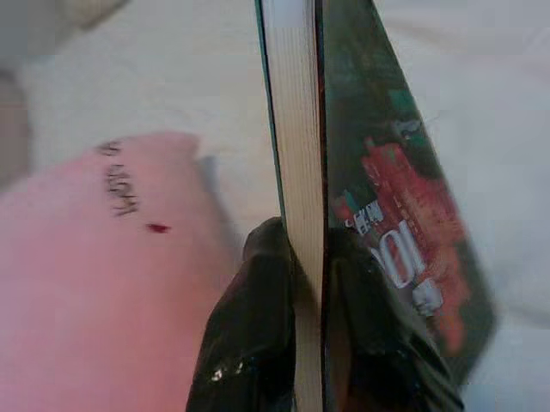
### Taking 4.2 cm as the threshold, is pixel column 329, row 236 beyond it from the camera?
yes

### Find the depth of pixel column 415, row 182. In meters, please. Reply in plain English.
The camera sees pixel column 415, row 182 at a depth of 0.201 m.

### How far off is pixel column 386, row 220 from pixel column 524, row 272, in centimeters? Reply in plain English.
Between pixel column 524, row 272 and pixel column 386, row 220, the distance is 10.0 cm.

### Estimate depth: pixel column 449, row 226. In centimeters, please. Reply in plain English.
Pixel column 449, row 226 sits 21.2 cm from the camera.

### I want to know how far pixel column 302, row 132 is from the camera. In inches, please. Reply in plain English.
The range from the camera to pixel column 302, row 132 is 3.1 in.

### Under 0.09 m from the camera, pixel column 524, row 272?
no

